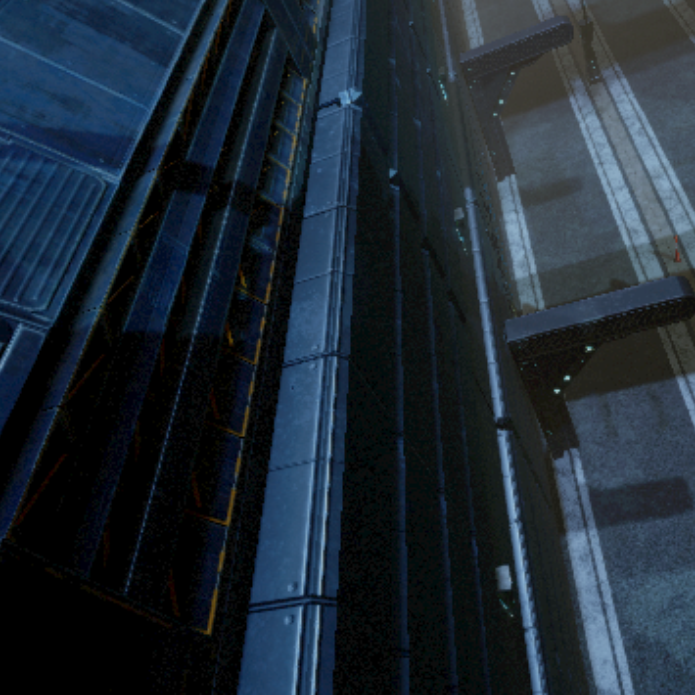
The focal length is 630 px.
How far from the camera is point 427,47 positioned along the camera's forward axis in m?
12.5

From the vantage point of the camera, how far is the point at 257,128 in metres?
4.67

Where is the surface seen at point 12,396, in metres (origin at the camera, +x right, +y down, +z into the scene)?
(-1.16, 0.17, 2.31)

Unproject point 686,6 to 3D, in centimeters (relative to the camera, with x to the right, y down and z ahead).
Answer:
(1443, -1444, 2536)

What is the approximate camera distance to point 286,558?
10.2ft

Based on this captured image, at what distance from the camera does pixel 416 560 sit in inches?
162

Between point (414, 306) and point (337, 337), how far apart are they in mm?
2008

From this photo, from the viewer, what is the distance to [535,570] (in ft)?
28.0

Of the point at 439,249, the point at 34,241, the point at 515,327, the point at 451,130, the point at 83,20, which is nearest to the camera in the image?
the point at 34,241

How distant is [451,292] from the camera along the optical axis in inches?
316

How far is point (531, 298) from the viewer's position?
19.3 m

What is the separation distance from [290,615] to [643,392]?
15014 millimetres

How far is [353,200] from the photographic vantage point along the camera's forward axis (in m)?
4.96

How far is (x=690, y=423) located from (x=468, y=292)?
7845 millimetres

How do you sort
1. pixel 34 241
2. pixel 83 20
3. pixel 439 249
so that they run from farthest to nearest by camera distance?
pixel 439 249
pixel 83 20
pixel 34 241

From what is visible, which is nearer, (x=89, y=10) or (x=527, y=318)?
(x=89, y=10)

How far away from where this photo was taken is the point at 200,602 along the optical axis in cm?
280

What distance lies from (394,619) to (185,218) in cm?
260

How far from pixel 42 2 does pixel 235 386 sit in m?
2.40

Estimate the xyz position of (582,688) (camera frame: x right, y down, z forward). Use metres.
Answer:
(3.90, 5.60, 9.98)

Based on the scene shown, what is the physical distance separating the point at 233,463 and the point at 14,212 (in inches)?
59.4

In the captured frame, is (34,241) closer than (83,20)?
Yes
